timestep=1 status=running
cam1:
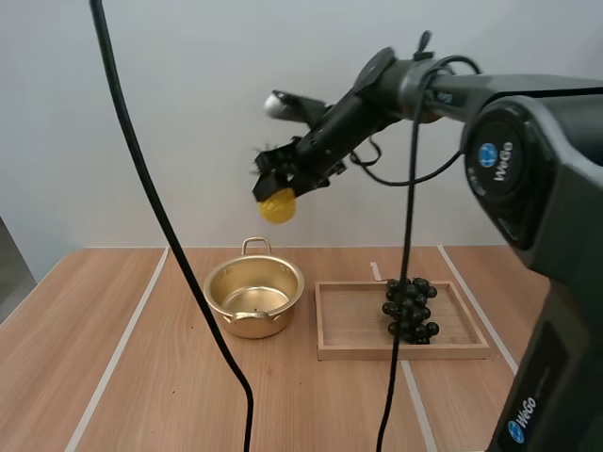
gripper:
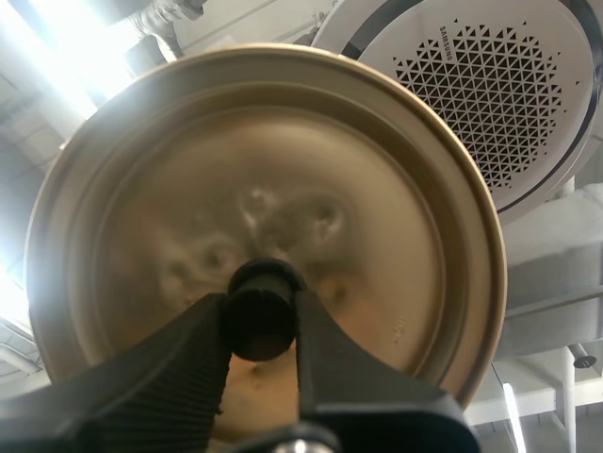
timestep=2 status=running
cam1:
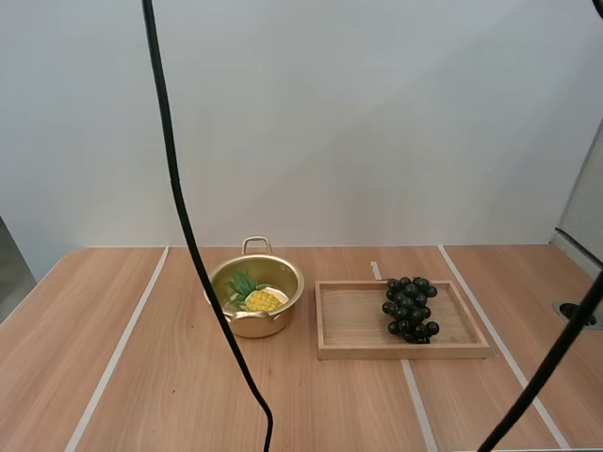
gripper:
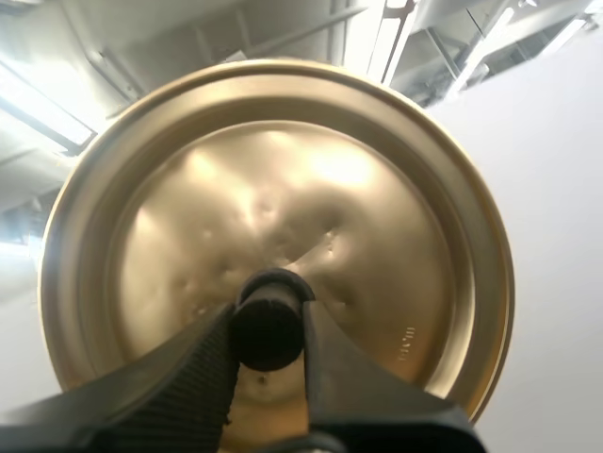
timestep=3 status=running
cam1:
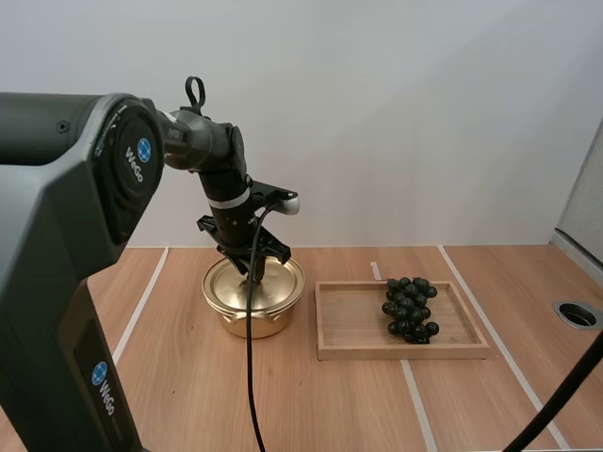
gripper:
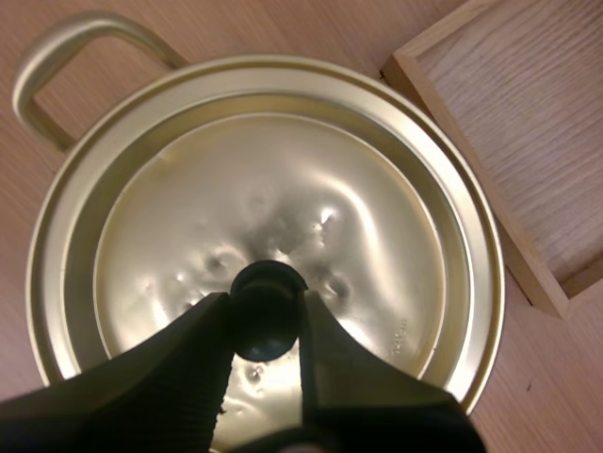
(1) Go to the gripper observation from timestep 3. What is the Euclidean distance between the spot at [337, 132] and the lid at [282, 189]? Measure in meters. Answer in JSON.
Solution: {"estimate_m": 0.03}
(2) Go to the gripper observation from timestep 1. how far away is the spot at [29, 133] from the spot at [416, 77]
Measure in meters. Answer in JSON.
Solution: {"estimate_m": 2.79}
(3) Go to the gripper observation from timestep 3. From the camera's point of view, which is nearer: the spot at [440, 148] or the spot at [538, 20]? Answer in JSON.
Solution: {"estimate": "spot at [440, 148]"}
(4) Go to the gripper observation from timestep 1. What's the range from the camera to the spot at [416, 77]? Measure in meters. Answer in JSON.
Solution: {"estimate_m": 1.30}
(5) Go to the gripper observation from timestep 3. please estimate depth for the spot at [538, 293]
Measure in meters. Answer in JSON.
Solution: {"estimate_m": 0.19}
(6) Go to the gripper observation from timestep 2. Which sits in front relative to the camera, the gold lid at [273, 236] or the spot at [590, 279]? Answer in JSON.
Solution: {"estimate": "gold lid at [273, 236]"}
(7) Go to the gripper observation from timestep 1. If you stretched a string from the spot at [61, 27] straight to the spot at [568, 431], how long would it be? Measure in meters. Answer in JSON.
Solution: {"estimate_m": 4.79}
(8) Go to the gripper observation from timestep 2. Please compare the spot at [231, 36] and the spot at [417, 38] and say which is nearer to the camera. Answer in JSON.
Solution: {"estimate": "spot at [231, 36]"}
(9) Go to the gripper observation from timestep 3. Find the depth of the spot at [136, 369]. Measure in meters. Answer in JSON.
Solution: {"estimate_m": 0.07}
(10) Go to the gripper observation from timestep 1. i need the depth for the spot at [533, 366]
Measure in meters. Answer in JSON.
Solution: {"estimate_m": 3.10}
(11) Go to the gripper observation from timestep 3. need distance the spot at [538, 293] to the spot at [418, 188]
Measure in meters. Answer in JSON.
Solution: {"estimate_m": 0.11}
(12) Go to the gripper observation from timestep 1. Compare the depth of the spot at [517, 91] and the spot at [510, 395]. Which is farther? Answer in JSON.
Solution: {"estimate": "spot at [510, 395]"}
